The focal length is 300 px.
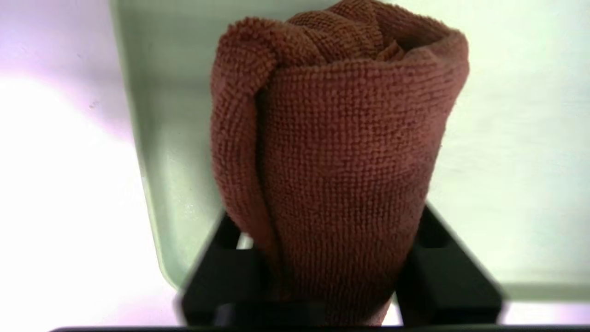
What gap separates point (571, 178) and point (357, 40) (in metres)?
0.170

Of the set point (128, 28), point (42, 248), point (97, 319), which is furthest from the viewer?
point (97, 319)

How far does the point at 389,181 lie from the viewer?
0.080 meters

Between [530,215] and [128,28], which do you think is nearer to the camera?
[128,28]

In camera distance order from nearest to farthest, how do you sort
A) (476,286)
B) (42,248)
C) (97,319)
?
(476,286)
(42,248)
(97,319)

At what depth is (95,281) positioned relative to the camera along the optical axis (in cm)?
18.4

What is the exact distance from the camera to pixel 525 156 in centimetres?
16.2

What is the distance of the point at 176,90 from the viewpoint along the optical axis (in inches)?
5.03

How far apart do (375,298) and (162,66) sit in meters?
0.119

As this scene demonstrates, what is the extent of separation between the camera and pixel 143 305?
19.9 centimetres

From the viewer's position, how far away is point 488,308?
72 mm

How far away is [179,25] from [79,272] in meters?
0.160

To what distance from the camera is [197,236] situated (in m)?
0.170

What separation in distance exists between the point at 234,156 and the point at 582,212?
0.228 m

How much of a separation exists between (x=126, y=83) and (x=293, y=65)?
0.285 feet

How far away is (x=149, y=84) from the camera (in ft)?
0.412

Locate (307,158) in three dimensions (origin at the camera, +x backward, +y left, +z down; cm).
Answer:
(-7.9, -0.4, -0.2)

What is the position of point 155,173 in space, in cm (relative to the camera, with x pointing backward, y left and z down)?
(-14.9, 7.0, 0.3)

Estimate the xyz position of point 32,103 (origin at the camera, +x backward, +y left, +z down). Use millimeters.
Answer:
(-127, 113, -28)

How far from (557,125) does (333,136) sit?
15.0 centimetres

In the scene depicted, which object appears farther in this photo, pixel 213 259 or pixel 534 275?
pixel 534 275

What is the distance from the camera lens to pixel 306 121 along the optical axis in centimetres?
7.6

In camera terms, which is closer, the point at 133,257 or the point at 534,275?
the point at 133,257
